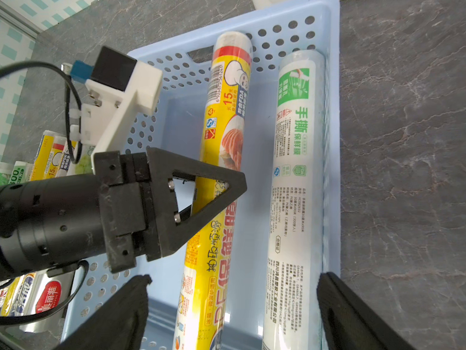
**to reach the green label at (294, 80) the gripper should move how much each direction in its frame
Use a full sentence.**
The three-part move needed to put the fingertips on the green label at (294, 80) is 6.1 cm to the right, 7.6 cm up and 15.6 cm forward.

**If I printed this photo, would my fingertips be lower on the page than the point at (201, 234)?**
Yes.

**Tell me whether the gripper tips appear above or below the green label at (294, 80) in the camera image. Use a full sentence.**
In the camera image, the gripper tips are below the green label at (294, 80).

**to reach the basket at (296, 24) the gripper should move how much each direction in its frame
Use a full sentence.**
The three-part move needed to put the fingertips on the basket is 6.2 cm to the right, 12.2 cm up and 17.5 cm forward.

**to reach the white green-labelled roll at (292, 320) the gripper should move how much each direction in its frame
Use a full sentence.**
The three-part move needed to put the fingertips on the white green-labelled roll at (292, 320) is 4.8 cm to the right, 8.0 cm down and 3.4 cm forward.

